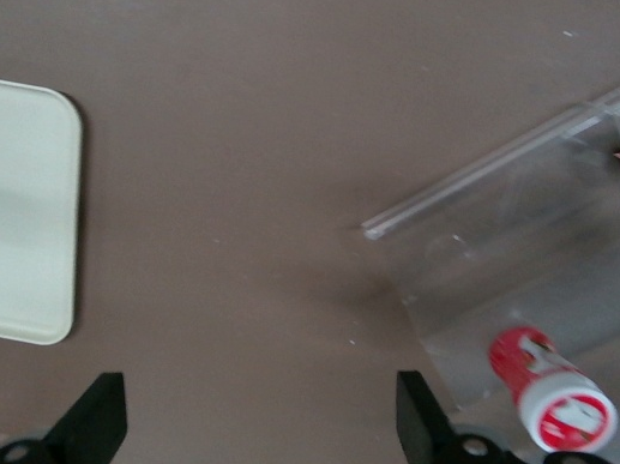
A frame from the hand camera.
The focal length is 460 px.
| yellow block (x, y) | Yellow block not found. |
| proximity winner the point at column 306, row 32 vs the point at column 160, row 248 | The point at column 306, row 32. |
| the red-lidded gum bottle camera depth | 30.7 centimeters. |
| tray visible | Yes. |
